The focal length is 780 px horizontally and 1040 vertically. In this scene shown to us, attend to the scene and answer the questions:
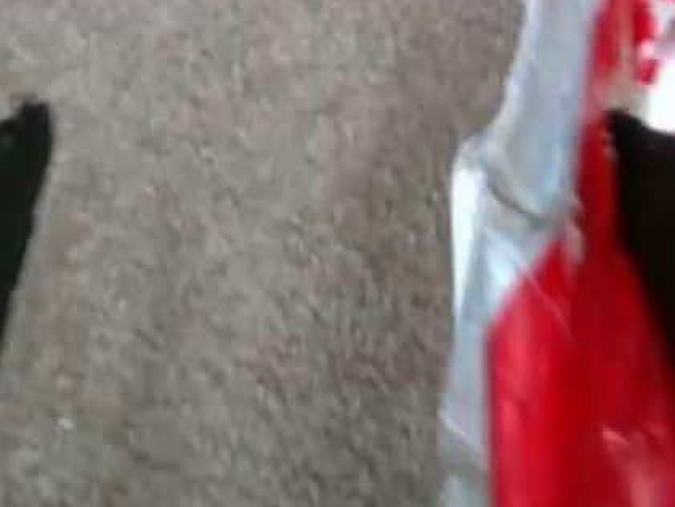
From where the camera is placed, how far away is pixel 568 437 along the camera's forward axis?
0.117 m

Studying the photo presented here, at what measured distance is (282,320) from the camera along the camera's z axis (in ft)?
0.547

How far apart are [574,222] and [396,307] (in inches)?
1.95

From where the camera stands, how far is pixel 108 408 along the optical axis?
16.0 centimetres

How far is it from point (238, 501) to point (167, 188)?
0.186 ft

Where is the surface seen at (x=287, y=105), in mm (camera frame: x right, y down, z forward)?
(-12, -27, 187)

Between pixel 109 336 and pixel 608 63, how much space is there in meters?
0.106

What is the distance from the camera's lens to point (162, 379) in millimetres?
162

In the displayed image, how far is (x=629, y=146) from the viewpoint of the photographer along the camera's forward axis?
0.129 metres

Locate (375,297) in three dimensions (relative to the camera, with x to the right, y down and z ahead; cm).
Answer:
(0.8, 0.7, 16.9)

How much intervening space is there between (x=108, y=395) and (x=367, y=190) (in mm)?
66

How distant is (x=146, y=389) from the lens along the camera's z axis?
0.529ft

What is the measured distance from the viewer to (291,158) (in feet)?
0.595

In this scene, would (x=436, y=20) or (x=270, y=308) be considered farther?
(x=436, y=20)

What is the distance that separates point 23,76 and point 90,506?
0.086 m

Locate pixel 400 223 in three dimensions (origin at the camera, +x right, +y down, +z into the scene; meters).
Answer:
(0.013, -0.005, 0.175)

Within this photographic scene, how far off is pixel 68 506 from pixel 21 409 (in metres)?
0.019

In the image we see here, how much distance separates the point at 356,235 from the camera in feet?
0.571

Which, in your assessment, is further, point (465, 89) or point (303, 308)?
point (465, 89)

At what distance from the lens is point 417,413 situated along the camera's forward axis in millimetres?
160
